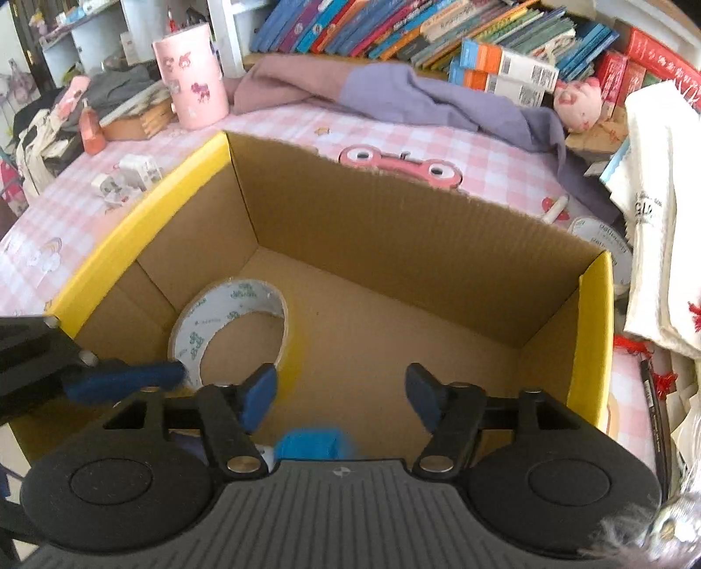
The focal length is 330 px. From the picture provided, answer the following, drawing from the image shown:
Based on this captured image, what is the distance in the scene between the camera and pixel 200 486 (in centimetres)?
4.7

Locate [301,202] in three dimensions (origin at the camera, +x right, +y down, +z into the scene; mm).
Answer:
(-24, -58, 206)

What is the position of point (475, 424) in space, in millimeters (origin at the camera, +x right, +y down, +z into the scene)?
(33, 32, 69)

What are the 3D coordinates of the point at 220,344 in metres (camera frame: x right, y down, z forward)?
(-0.088, 0.039, 0.228)

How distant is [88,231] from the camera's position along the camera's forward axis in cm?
31.8

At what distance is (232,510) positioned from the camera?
0.04 meters

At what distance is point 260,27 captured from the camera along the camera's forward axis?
48.5cm

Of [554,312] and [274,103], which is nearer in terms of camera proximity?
[554,312]

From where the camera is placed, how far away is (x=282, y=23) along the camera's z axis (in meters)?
0.46

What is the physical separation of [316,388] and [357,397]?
1.10 inches

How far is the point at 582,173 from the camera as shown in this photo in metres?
0.31

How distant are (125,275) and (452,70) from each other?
476 mm

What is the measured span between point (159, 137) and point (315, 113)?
25.8 cm

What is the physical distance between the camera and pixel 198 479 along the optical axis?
49 mm

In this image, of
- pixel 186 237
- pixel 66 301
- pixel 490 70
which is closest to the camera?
pixel 66 301

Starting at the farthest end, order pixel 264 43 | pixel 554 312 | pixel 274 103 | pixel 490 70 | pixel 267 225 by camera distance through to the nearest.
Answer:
pixel 264 43
pixel 274 103
pixel 490 70
pixel 267 225
pixel 554 312

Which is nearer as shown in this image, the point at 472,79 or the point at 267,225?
the point at 267,225

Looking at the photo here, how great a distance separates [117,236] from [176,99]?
375 millimetres

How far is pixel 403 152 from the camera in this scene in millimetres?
356

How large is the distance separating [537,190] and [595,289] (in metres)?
0.26

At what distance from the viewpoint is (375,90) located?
1.228ft

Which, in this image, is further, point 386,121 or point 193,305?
point 386,121

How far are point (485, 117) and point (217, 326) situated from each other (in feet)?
1.35
